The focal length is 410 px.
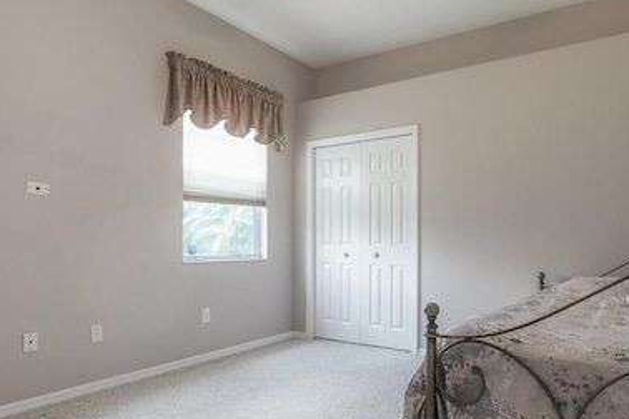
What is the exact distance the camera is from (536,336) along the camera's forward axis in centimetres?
125

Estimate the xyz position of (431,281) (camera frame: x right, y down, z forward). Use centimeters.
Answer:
(106, 65, 348)

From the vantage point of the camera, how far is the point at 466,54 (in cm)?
377

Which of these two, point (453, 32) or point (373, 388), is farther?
point (453, 32)

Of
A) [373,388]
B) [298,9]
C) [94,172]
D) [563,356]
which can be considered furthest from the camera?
[298,9]

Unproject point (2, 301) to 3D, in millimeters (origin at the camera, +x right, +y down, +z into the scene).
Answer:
(-1734, 562, 2732)

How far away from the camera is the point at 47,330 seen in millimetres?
2867

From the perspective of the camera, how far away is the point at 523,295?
2952mm

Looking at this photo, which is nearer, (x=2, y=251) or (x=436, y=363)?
(x=436, y=363)

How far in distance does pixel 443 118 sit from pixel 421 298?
158 cm

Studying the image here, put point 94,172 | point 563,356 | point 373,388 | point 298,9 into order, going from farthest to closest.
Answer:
point 298,9 > point 94,172 > point 373,388 > point 563,356

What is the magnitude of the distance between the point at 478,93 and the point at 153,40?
2517 millimetres

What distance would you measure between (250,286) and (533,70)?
10.0ft

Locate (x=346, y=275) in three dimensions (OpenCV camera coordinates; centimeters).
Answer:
(36, 67, 411)

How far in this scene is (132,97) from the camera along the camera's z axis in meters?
3.39

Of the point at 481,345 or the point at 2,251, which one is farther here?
the point at 2,251

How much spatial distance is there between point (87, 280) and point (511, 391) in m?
2.83

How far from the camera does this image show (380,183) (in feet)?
12.9

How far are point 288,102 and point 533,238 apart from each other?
2814 mm

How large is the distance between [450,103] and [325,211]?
163 cm

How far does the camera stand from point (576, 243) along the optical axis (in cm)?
274

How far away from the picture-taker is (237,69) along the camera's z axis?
13.4 ft

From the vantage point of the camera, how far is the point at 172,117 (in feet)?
11.6
